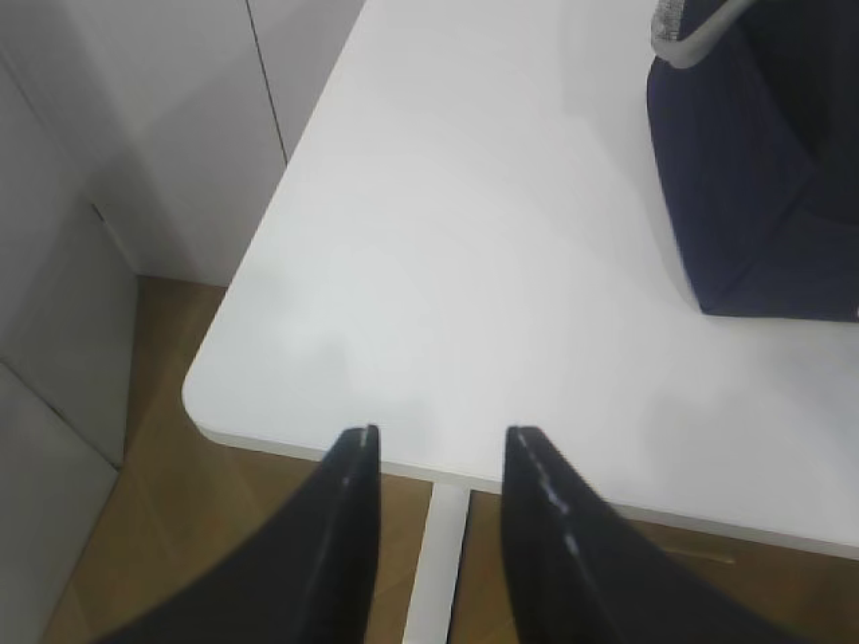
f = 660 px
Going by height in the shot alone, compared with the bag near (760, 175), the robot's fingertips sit lower.
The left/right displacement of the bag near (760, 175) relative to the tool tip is 15 cm right.
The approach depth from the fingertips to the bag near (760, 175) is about 22 cm.
